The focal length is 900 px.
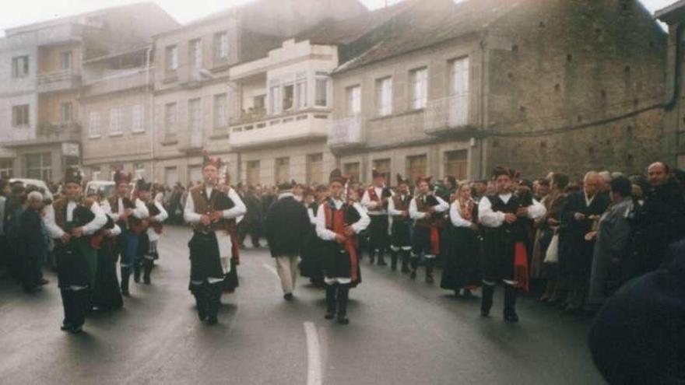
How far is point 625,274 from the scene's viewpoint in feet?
31.8

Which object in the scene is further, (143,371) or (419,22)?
(419,22)

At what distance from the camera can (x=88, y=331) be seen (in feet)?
35.0

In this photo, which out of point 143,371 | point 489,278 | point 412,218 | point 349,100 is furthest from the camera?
point 349,100

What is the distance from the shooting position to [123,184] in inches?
581

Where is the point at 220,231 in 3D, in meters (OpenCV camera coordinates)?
(-1.59, 0.51, 11.71)

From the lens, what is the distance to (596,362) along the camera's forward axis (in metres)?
2.99

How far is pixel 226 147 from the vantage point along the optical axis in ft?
155

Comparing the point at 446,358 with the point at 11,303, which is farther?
the point at 11,303

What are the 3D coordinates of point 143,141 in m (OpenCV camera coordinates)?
(-11.76, -2.99, 53.00)

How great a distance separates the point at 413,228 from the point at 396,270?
4.79 ft

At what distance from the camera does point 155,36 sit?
51438 millimetres

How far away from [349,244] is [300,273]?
5256 millimetres

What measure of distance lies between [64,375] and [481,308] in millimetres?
6123

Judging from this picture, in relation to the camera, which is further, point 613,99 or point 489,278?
point 613,99

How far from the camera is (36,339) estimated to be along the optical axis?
1012cm

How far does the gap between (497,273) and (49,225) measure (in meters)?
5.72

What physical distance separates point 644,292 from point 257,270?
640 inches

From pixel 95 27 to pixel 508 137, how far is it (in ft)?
121

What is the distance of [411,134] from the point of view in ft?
112

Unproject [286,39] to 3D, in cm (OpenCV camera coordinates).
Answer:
(-301, -818, 4784)

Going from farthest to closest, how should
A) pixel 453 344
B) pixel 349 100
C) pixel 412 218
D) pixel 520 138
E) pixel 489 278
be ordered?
pixel 349 100 → pixel 520 138 → pixel 412 218 → pixel 489 278 → pixel 453 344

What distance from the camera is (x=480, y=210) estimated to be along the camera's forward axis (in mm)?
11906
